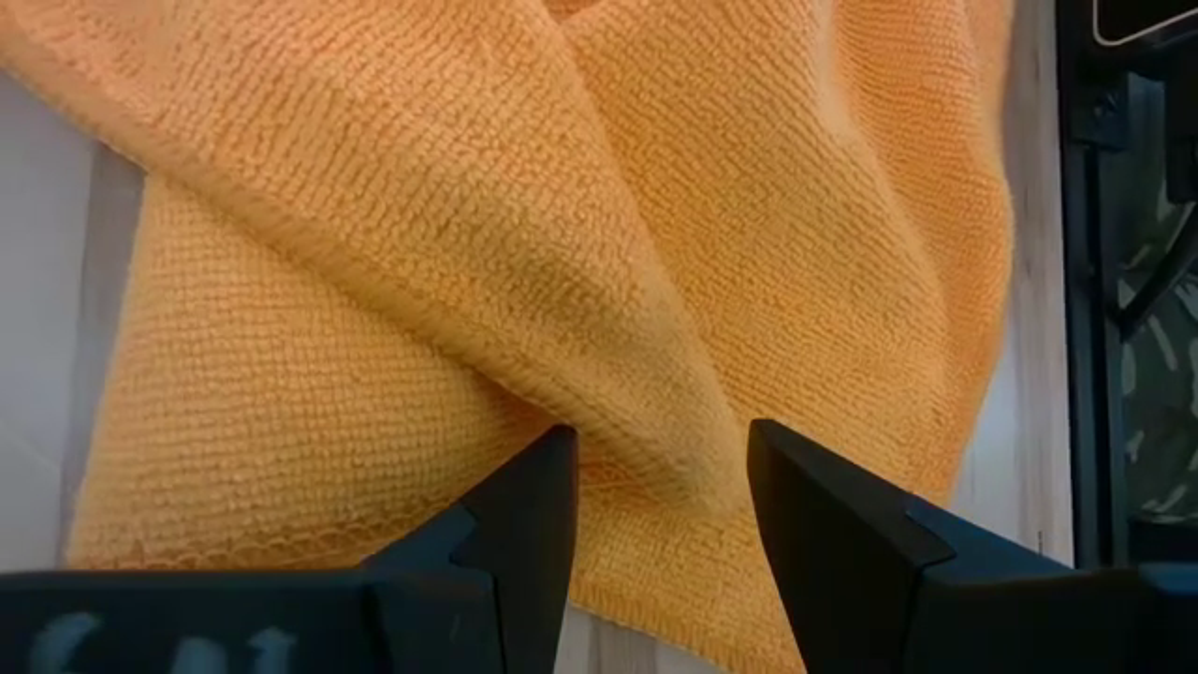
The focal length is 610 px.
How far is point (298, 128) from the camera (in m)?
0.088
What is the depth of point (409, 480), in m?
0.097
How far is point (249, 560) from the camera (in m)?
0.088
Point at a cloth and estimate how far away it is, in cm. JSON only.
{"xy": [622, 218], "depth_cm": 10.5}
